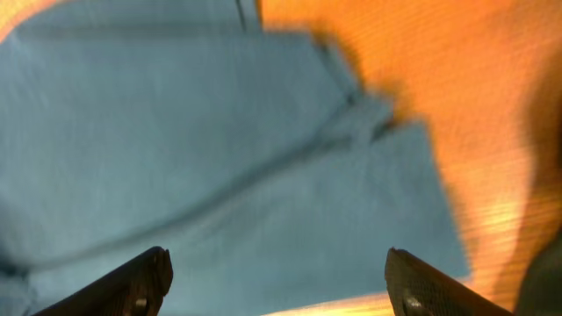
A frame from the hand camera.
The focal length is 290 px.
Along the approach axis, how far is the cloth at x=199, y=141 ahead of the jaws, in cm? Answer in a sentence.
The along-axis distance from the fingertips to the cloth at x=199, y=141 works out to 15.5 cm.
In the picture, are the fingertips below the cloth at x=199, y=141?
Yes.
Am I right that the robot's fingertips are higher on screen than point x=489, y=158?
No.
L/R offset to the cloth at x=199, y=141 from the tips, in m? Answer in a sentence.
The side-to-side move that centers the gripper on the cloth at x=199, y=141 is 0.068 m to the left.
